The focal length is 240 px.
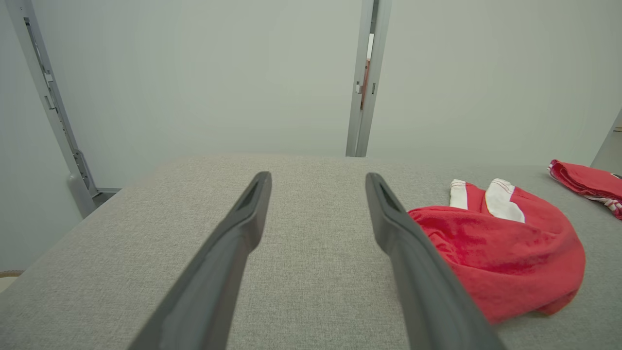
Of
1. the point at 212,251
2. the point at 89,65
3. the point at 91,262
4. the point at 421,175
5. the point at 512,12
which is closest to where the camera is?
the point at 212,251

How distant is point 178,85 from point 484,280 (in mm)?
895

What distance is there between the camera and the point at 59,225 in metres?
0.645

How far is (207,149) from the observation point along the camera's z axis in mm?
871

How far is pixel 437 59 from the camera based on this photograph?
2.421ft

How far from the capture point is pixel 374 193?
9.7 centimetres

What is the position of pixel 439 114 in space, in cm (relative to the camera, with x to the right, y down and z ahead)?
(44.9, -18.0, 81.6)

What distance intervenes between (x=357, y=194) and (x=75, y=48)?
98.0 cm

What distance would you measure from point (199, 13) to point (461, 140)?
0.963m

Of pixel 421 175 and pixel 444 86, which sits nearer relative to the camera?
pixel 421 175

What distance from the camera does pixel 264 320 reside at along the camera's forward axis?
21.7cm

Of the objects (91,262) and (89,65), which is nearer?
(91,262)

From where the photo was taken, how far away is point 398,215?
8.3 cm

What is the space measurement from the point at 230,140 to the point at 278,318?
727mm

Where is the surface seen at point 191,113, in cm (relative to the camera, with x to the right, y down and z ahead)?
(-40.7, -18.2, 81.2)

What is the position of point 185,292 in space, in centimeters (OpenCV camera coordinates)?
(-3.0, 3.0, 5.6)

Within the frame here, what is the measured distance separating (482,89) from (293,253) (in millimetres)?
857

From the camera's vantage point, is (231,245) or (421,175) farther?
(421,175)

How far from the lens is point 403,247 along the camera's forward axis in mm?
72

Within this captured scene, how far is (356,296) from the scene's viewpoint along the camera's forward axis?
23.9 cm

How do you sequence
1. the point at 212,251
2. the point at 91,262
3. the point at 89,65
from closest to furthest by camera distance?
the point at 212,251, the point at 91,262, the point at 89,65

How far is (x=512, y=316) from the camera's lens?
0.197 meters

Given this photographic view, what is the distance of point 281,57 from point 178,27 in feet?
1.041
